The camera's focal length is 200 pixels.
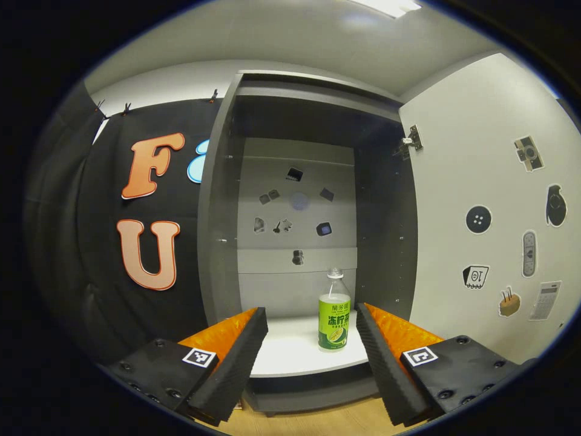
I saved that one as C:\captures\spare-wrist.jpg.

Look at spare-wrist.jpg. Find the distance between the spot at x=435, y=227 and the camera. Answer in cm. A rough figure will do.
27 cm
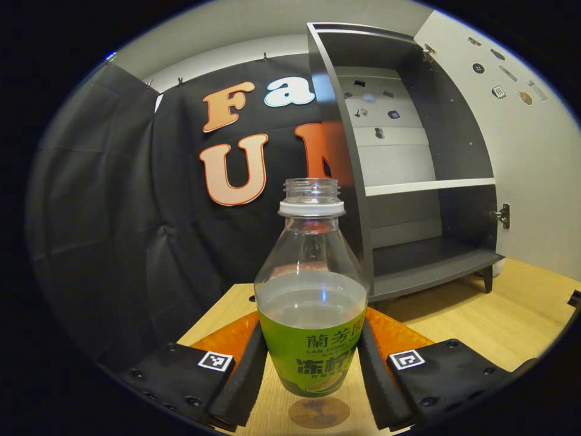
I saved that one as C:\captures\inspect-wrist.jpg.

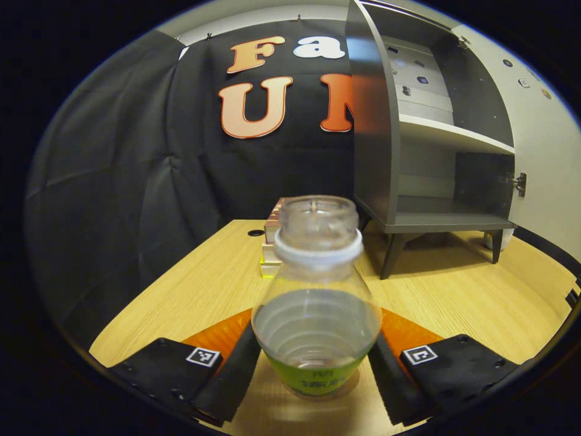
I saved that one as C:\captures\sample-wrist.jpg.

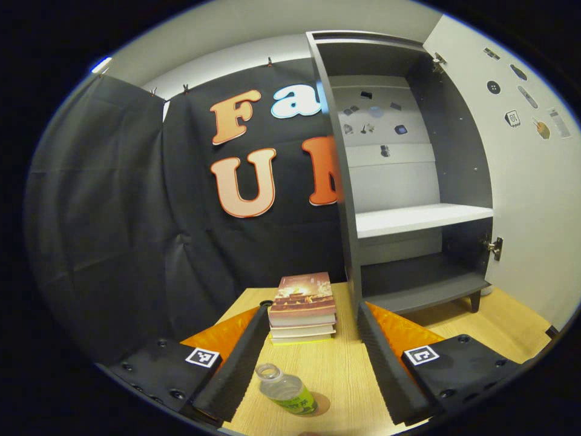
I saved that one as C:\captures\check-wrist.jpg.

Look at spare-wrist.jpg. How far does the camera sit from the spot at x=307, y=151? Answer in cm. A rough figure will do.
60 cm
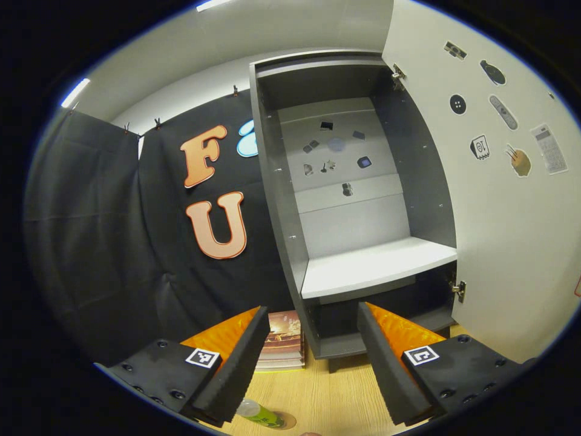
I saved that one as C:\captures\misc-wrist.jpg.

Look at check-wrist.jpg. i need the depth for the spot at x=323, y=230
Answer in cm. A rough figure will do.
82 cm
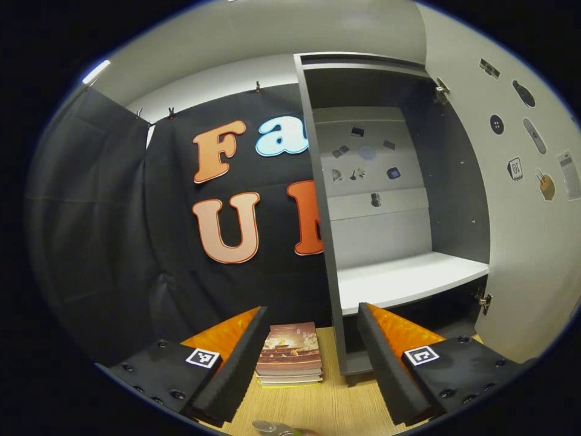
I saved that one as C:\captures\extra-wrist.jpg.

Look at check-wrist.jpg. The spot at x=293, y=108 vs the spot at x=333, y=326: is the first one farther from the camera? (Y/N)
Y
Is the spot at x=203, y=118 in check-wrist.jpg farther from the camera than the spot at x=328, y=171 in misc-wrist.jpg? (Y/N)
Y
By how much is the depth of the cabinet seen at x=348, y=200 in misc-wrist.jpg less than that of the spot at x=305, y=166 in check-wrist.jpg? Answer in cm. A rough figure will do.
20 cm
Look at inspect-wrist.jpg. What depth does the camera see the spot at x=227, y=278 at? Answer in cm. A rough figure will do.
87 cm
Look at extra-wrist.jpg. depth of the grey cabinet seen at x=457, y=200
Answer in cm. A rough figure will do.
36 cm
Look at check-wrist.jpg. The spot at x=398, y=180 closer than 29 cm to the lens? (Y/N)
N
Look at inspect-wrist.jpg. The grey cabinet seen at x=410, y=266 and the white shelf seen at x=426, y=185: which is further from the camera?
the grey cabinet
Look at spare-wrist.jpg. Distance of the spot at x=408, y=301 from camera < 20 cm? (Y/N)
N
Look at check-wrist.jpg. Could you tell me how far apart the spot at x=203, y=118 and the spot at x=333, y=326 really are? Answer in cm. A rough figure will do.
120 cm
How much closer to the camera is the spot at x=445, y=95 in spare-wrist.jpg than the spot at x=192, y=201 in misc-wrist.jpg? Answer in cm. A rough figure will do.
68 cm
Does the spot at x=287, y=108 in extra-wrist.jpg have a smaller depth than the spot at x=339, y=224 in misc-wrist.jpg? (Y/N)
N
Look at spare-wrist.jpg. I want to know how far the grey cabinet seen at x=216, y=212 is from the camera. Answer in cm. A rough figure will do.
28 cm
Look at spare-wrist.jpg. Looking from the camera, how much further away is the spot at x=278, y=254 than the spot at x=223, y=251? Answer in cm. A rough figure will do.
21 cm
